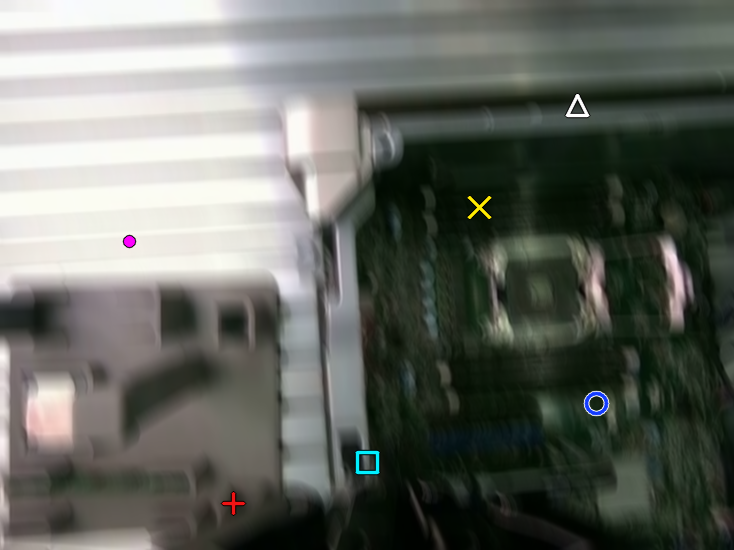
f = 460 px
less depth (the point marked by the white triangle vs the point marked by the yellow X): the point marked by the white triangle
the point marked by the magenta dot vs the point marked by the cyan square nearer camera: the point marked by the cyan square
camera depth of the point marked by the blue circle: 0.37 metres
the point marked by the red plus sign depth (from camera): 0.35 metres
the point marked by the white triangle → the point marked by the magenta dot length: 0.35 metres
